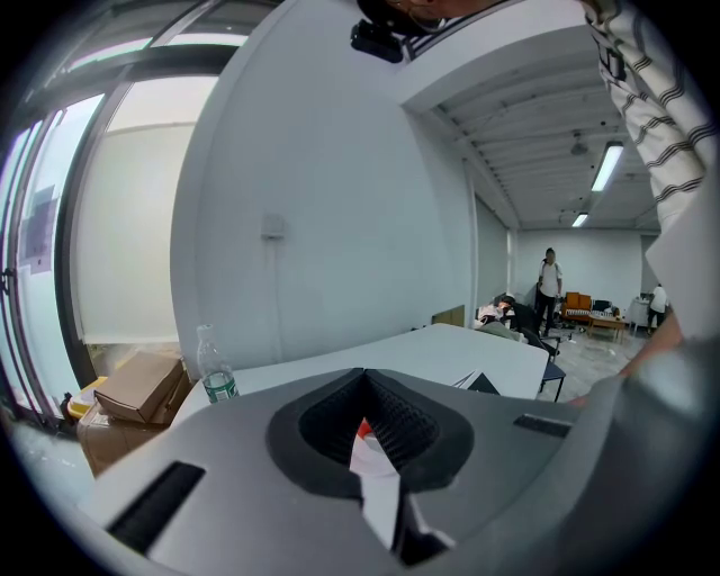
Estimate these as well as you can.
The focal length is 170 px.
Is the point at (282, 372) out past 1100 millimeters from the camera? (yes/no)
no
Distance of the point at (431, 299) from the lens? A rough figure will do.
1186 millimeters
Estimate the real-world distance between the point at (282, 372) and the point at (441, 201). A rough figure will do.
1486 millimeters
